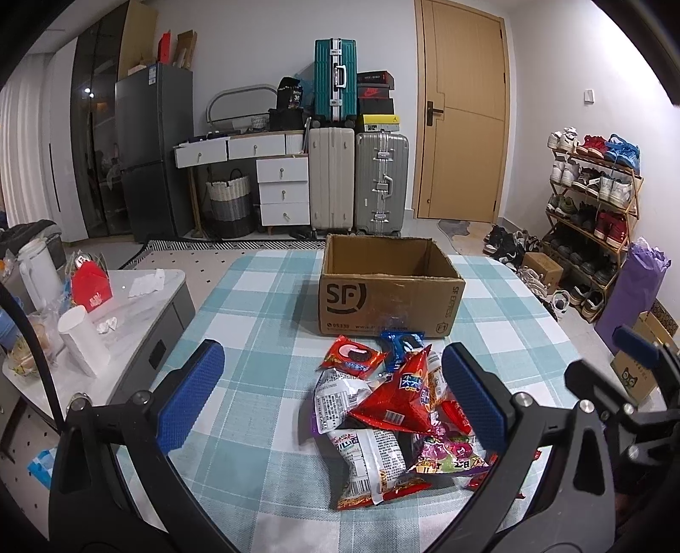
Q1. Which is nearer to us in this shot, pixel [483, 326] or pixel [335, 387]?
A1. pixel [335, 387]

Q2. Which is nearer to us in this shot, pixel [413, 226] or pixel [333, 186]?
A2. pixel [333, 186]

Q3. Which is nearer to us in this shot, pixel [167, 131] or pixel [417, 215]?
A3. pixel [167, 131]

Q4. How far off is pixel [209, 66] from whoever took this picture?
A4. 5.9ft

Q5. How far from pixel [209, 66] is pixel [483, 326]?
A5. 9.5ft

